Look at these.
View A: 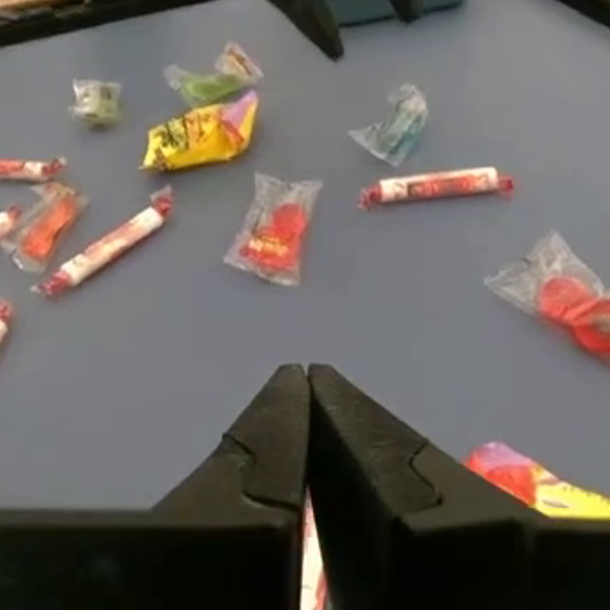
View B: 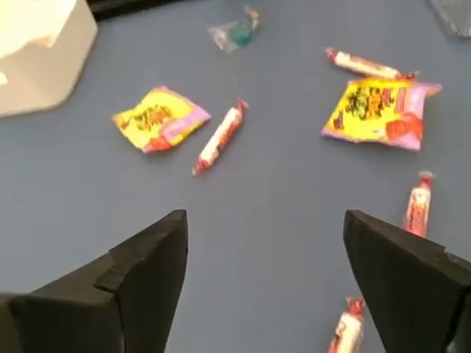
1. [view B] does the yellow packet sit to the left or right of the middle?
left
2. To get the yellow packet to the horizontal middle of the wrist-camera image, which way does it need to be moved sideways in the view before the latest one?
right
